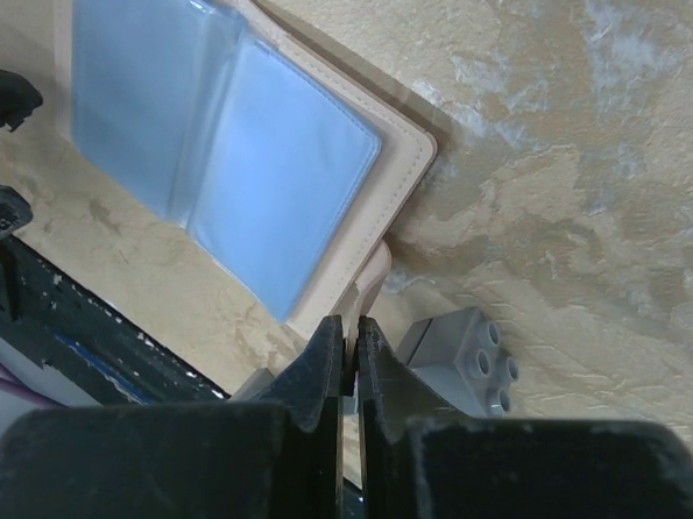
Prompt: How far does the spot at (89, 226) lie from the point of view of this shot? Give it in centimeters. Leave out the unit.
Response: 25.5

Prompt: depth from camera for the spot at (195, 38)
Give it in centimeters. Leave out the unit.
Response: 15.1

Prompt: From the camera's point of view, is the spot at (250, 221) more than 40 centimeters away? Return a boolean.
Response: False

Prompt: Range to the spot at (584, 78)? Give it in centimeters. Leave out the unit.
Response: 11.6

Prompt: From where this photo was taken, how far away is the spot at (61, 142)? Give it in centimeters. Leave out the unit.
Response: 23.0

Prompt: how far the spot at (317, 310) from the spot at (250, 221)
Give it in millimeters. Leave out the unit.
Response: 43

